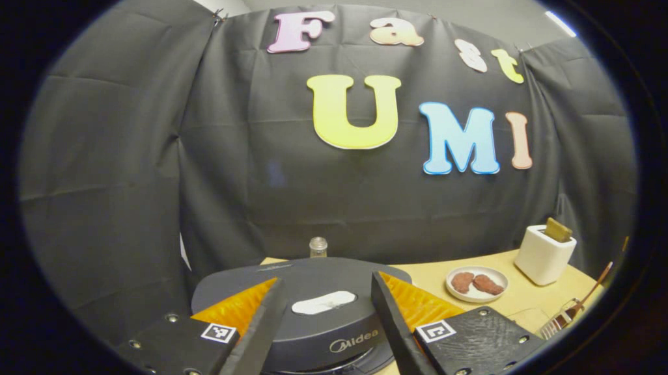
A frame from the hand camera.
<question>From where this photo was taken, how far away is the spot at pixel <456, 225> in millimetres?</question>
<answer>758 millimeters</answer>
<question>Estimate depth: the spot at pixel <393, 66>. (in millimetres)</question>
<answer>730 millimeters</answer>
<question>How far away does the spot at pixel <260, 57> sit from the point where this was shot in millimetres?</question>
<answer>742 millimeters</answer>
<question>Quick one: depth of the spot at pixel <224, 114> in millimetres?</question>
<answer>734 millimeters</answer>
